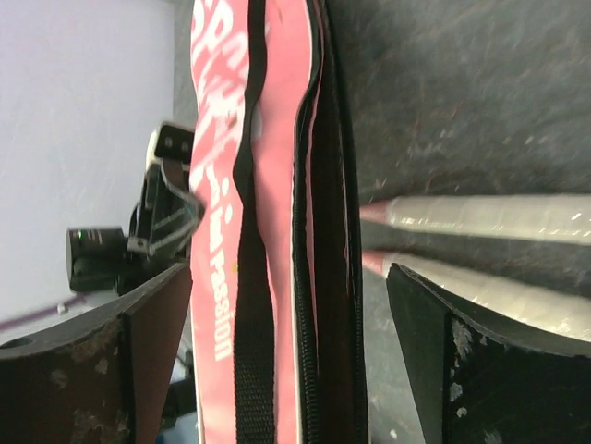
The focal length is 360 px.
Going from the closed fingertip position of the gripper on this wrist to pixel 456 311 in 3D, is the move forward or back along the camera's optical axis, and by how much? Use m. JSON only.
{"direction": "back", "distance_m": 0.055}

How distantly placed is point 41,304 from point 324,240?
830 mm

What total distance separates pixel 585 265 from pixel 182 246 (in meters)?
0.28

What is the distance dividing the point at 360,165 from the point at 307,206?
194 mm

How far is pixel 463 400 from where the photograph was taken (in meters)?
0.09

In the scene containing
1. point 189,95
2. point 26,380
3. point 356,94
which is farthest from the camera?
point 189,95

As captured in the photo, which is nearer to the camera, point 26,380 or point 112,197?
point 26,380

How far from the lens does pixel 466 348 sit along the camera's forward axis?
0.273 ft

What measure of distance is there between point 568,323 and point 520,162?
10.0cm

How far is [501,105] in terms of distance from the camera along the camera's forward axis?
0.24 meters

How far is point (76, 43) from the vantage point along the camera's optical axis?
70.7 centimetres

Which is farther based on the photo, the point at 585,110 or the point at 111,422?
the point at 585,110

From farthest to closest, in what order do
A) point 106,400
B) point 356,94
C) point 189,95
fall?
point 189,95 > point 356,94 > point 106,400

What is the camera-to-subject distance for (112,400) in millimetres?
84

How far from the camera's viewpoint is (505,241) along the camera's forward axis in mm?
239

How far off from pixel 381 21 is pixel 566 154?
19.1 cm

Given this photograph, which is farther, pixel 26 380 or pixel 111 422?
pixel 111 422

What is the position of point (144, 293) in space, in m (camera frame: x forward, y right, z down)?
(0.110, -0.046, 0.022)

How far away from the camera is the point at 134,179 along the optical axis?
2.694 feet

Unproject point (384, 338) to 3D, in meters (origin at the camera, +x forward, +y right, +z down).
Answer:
(0.326, 0.082, 0.104)

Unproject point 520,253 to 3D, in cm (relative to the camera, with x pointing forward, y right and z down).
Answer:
(23.2, 14.7, 2.0)

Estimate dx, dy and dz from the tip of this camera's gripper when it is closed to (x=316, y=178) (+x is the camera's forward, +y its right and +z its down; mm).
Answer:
(25, 13, -42)

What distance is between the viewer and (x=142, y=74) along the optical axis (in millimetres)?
788

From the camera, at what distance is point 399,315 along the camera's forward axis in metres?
0.13

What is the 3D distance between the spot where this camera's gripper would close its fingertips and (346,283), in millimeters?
26

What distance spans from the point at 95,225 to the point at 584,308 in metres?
0.84

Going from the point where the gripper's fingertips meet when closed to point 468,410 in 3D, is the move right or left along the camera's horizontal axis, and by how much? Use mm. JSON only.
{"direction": "right", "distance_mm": 42}
